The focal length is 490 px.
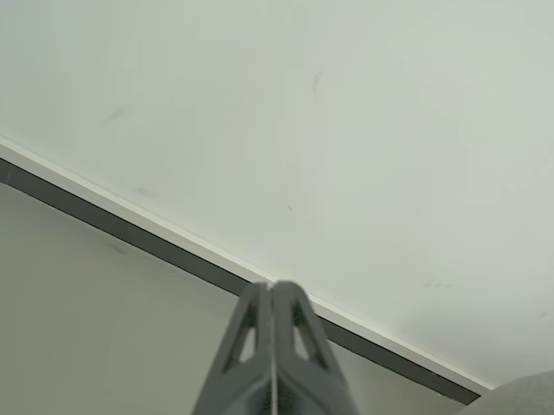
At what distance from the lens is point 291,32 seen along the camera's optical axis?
61.5 cm

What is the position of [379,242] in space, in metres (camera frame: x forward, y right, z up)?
(0.775, 0.162, -0.056)

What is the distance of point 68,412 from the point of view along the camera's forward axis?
1.749ft

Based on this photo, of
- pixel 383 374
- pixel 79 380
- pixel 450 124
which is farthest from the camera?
pixel 383 374

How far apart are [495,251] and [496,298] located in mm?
104

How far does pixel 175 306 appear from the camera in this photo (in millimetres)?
746

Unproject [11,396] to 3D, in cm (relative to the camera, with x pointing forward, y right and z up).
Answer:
(51.2, -29.4, -20.9)

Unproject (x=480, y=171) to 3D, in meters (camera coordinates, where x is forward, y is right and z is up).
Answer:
(0.701, 0.286, 0.050)

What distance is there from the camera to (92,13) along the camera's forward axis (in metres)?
0.612

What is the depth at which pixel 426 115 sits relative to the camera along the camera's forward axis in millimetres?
662

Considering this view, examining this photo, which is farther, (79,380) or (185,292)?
(185,292)

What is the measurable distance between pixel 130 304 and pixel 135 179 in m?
0.186

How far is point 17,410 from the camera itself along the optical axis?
19.90 inches

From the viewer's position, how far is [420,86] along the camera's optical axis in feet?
2.108

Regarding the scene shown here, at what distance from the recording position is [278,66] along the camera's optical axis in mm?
638

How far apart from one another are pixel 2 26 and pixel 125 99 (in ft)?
0.562

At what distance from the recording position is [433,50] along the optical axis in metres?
0.620

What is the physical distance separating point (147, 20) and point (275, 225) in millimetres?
337

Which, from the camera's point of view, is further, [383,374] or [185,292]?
[383,374]

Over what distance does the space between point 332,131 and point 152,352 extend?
1.284 feet

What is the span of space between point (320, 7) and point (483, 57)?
0.685ft

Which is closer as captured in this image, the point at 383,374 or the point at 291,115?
the point at 291,115

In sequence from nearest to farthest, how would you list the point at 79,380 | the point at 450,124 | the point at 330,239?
the point at 79,380
the point at 450,124
the point at 330,239
